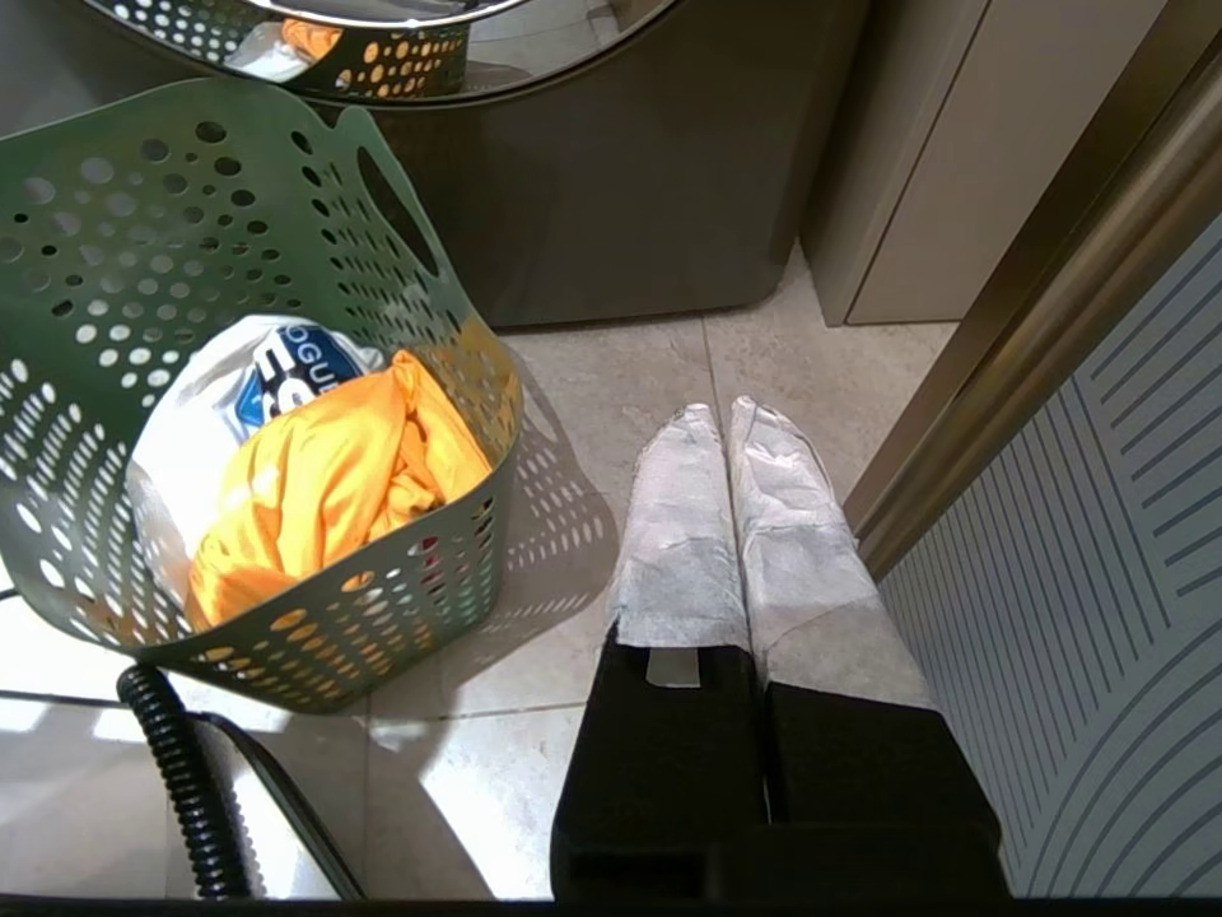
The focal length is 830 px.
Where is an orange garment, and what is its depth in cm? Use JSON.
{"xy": [354, 462], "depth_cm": 61.3}
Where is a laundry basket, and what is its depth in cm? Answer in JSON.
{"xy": [83, 243], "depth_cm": 59.8}
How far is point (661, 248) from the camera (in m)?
0.787
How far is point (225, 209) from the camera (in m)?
0.646
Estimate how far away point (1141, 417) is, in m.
0.344
